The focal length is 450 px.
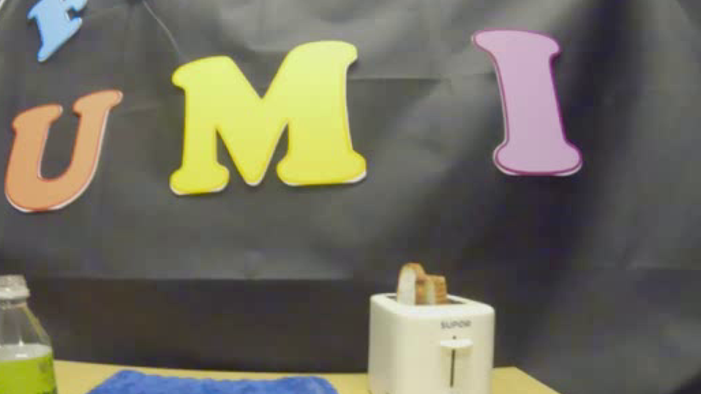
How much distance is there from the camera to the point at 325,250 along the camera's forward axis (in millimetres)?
760

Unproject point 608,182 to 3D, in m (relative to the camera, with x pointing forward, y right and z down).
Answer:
(0.712, 0.453, -0.064)

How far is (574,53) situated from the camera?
0.75 m

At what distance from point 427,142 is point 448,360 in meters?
0.43

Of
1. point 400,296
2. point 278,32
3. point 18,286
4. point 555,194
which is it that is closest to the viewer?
point 18,286

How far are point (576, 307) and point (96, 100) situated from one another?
1050 mm

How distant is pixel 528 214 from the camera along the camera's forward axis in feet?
2.40

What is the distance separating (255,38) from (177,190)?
14.98 inches

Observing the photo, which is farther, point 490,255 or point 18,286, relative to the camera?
point 490,255

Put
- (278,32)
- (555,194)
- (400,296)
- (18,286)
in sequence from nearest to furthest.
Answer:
(18,286) < (400,296) < (555,194) < (278,32)

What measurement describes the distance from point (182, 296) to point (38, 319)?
0.35 m

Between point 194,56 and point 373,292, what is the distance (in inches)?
25.33

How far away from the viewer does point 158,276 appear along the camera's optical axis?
767 millimetres

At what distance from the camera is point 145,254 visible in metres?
0.78

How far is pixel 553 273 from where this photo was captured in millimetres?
716

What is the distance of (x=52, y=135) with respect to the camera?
0.84m

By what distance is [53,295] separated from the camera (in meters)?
0.76

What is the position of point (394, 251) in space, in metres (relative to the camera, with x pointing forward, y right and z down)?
(0.749, 0.075, 0.100)

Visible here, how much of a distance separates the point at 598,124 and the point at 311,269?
1.965ft

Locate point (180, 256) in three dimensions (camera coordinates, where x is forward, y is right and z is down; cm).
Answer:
(77.4, -30.7, 11.4)

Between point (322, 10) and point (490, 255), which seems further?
point (322, 10)

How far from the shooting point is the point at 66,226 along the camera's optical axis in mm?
792

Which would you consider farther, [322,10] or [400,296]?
[322,10]
